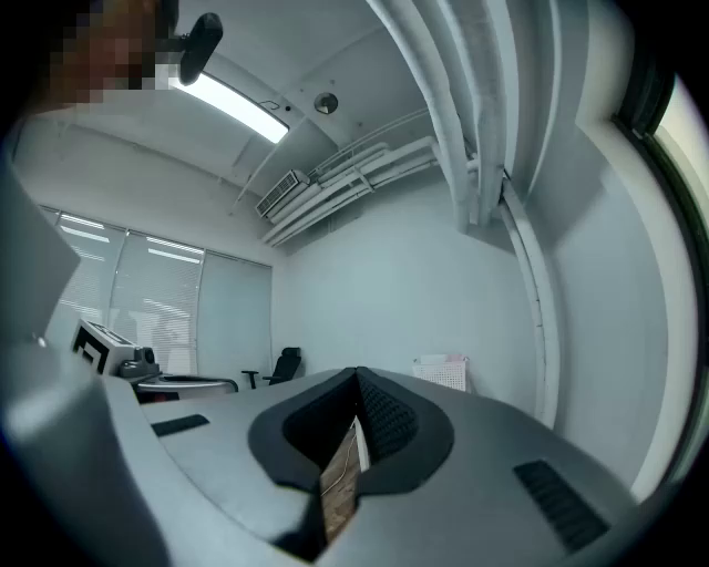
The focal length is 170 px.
> I need to know which is nearer the camera, the spot at column 265, row 267 or the basket at pixel column 440, row 372.
the basket at pixel column 440, row 372
> How far do you reckon the basket at pixel column 440, row 372 is from the spot at column 329, row 334? Roughly is fine.
1.4m
> What's the as-the-crow-flies distance from the spot at column 458, row 193 to the spot at column 432, row 318? Roughly is fine.
1.0m
> From where this photo was taken, how far away is the spot at column 458, row 193? Roughly is fine.
0.9m
> Work out how far the spot at column 432, row 318 is from the camera's viewpoint. Roughly is fine.
1.4m
> Is the spot at column 421, row 192 nearer to the camera than the spot at column 318, row 248, or the other way round?
the spot at column 421, row 192
> Estimate the distance that separates the spot at column 265, row 267 and the spot at column 318, row 248. Roughly is fine.
1.0m
> What's the camera depth reading for the spot at column 329, row 334? Roughly is fine.
2.0m
